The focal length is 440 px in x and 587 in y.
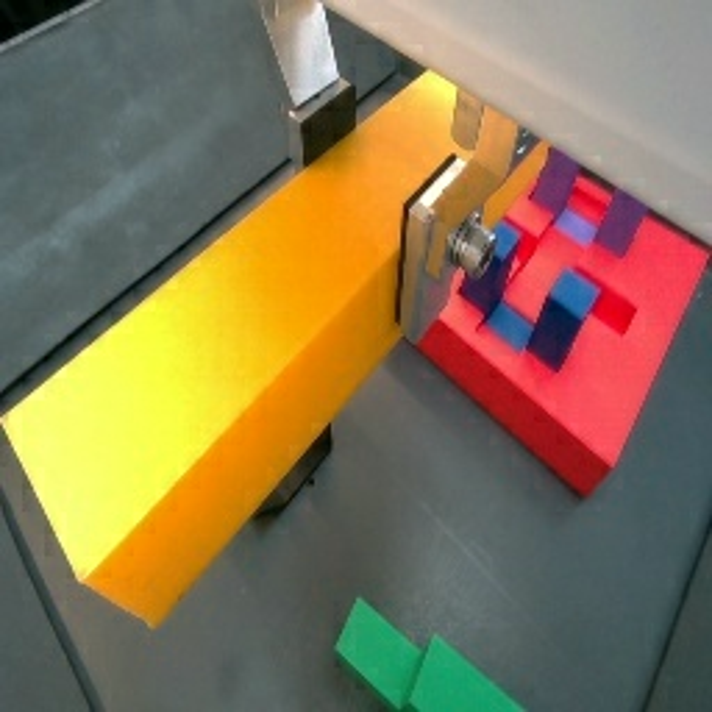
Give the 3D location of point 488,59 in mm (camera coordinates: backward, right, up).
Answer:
(-67, 22, 35)

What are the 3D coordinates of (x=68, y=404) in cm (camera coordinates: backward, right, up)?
(-10.5, -6.8, -0.9)

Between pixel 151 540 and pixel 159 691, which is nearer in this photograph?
pixel 151 540

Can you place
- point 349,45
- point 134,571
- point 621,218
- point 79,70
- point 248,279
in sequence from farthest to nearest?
1. point 349,45
2. point 79,70
3. point 621,218
4. point 248,279
5. point 134,571

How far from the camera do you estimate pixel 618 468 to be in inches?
15.31

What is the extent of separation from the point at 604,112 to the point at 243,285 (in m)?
0.092

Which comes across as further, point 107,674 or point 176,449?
point 107,674

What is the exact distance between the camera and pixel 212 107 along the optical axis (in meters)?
0.526

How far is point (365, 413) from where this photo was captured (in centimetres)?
41.7

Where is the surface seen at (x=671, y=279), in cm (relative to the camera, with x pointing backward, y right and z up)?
(-41.2, 31.0, 5.5)

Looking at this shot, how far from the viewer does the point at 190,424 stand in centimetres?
10.2

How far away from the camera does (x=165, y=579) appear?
4.34 inches

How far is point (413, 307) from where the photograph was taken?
13.8 centimetres

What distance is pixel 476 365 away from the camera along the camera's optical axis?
0.390 meters

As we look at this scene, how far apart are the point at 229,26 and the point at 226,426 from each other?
55.2 centimetres

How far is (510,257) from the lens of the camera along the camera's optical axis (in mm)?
367

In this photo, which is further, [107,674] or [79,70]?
[79,70]

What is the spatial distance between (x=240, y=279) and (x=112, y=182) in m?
0.435

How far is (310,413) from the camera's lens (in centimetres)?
13.3

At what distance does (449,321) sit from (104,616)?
34.1 centimetres

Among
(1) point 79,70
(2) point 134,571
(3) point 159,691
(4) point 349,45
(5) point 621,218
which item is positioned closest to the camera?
(2) point 134,571

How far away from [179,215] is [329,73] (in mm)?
415

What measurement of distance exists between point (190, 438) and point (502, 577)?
322 millimetres
